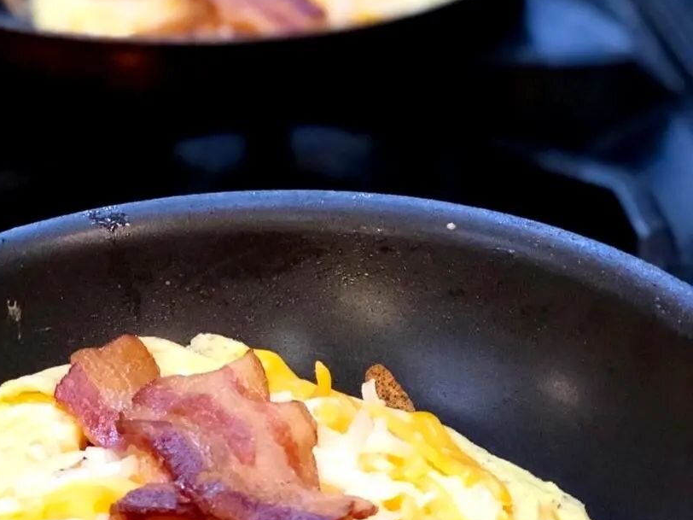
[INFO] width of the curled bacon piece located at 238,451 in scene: 3.1 cm
